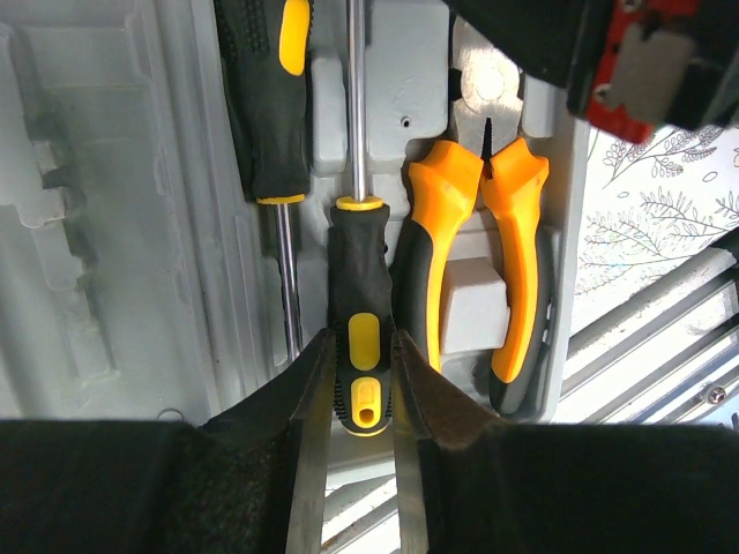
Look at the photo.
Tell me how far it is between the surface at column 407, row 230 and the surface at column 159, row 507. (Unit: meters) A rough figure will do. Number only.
0.12
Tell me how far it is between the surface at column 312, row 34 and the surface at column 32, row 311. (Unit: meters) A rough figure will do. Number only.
0.11
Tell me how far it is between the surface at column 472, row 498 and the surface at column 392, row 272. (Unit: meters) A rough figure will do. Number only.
0.10
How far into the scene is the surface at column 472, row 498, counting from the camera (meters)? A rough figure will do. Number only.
0.05
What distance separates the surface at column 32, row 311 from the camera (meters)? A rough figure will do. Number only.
0.12
